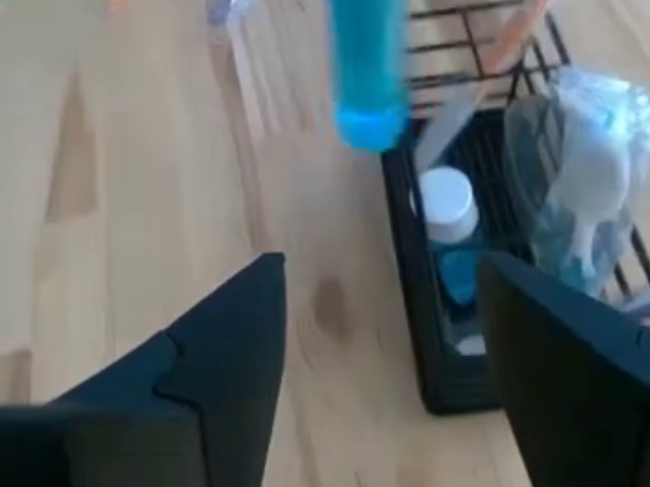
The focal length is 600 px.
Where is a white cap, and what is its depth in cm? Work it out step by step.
Pixel: (447, 191)
Opposite edges: (443, 167), (456, 242)
Apparent size = √((456 - 443)² + (242 - 167)²) = 76 px
Actual size ≈ 2.8 cm
Depth = focal length · actual size / apparent size = 600 · 2.8 / 76 = 22.1 cm
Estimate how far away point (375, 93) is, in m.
0.151
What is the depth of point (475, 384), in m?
0.259
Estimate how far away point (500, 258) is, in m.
0.101
